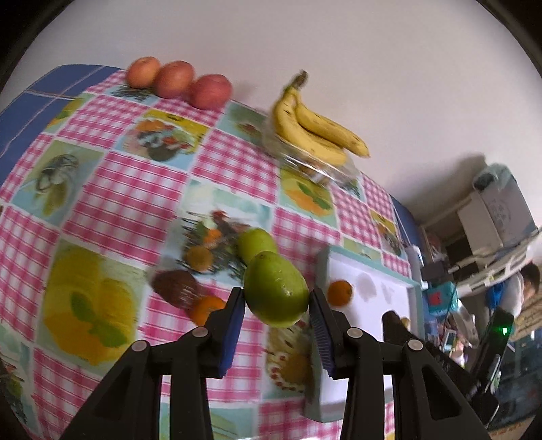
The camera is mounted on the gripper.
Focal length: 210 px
Query: Is the green mango less than 30 mm in width?
Result: no
Query: I'm trying to figure out the layout here. Is the white tray @ column 369, row 281 on the left or the right of the green mango in the photo?
Result: right
Query: Imagine the robot picked up the green mango and placed it at the white tray @ column 369, row 281. Would it have moved the object closer to the camera or farther from the camera?
Result: farther
